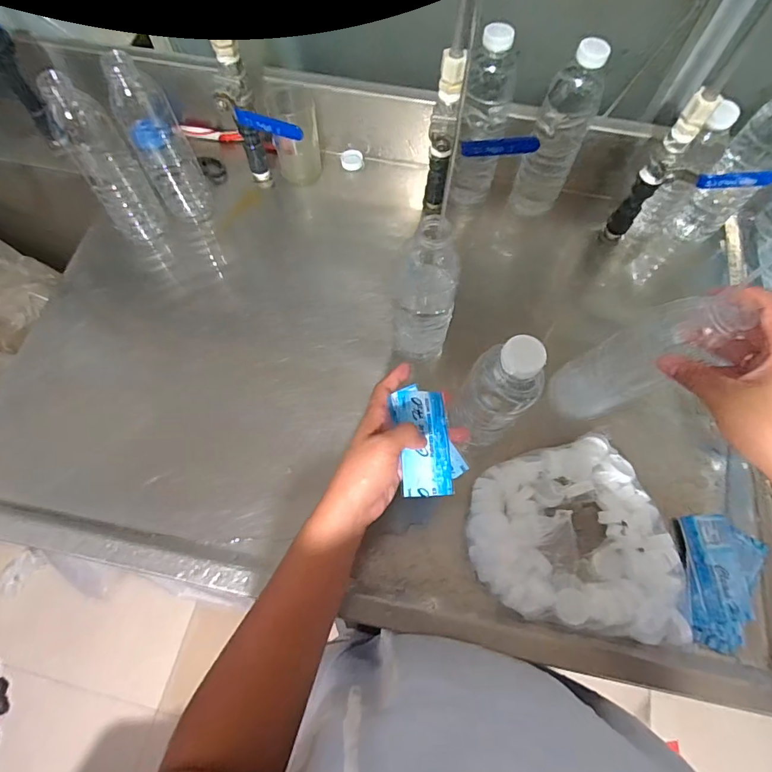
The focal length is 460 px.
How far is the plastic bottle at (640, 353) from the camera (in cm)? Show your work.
Endpoints: (547, 394), (755, 314)
Actual span: about 20.0 cm
Span in the image = sqrt((755 - 547)^2 + (394 - 314)^2) = 223 px
Distance = focal length * actual span / span in the image = 460 * 20.0 / 223 = 41.3 cm
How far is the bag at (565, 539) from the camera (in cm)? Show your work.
Endpoints: (466, 542), (676, 544)
Actual span: about 21.0 cm
Span in the image = sqrt((676 - 466)^2 + (544 - 542)^2) = 210 px
Distance = focal length * actual span / span in the image = 460 * 21.0 / 210 = 46.0 cm
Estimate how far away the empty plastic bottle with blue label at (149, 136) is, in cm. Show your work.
Endpoints: (110, 52), (203, 221)
Actual span: about 23.6 cm
Span in the image = sqrt((203 - 110)^2 + (221 - 52)^2) = 193 px
Distance = focal length * actual span / span in the image = 460 * 23.6 / 193 = 56.2 cm
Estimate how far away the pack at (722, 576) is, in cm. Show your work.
Endpoints: (718, 515), (734, 654)
Actual span: about 14.2 cm
Span in the image = sqrt((734 - 718)^2 + (654 - 515)^2) = 140 px
Distance = focal length * actual span / span in the image = 460 * 14.2 / 140 = 46.7 cm
